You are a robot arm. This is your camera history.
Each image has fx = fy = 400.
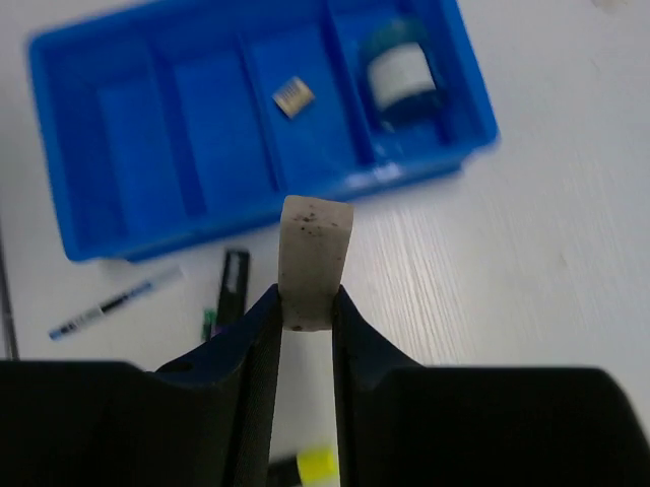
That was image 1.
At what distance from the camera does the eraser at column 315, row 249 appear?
Somewhere near 11.7cm.
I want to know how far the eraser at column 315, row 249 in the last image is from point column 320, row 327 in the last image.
That's roughly 4.1cm.
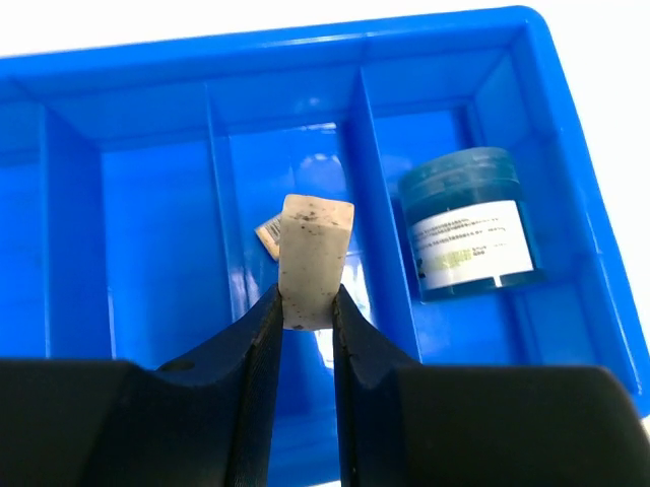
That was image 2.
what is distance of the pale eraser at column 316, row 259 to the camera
Somewhere near 11.8cm.
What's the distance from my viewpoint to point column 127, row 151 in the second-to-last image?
The camera is 39.9cm from point column 127, row 151 in the second-to-last image.
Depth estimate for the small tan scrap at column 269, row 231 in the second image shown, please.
Looks like 23.0cm.
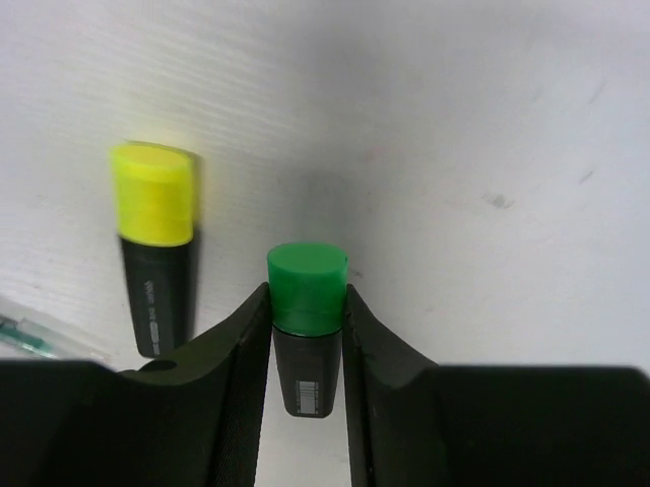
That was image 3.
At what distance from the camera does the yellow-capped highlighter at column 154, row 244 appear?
It's roughly 14.2cm from the lens.
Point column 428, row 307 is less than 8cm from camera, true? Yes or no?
No.
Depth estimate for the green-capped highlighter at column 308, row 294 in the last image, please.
Depth: 12.8cm.
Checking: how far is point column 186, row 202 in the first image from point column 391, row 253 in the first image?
Just about 19.5cm.
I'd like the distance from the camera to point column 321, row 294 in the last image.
Somewhere near 12.9cm.
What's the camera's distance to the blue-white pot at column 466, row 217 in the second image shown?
19.3cm, roughly.
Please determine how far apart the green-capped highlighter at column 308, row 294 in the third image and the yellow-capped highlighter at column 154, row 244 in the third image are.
That's roughly 6.0cm.
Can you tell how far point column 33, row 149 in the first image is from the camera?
Approximately 40.9cm.
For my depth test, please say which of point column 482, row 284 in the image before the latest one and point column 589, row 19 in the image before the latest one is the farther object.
The farther one is point column 589, row 19 in the image before the latest one.
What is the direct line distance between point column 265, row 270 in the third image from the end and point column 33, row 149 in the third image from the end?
My estimate is 27.7cm.
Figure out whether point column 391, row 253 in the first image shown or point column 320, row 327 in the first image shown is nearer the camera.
Should be point column 320, row 327 in the first image shown.
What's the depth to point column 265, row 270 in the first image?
Around 38.2cm.
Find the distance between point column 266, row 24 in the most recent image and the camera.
The camera is 11.6cm from point column 266, row 24 in the most recent image.
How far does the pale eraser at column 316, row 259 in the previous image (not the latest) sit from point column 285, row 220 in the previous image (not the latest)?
Just about 1.6cm.
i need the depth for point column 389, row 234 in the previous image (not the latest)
It's roughly 20.4cm from the lens.
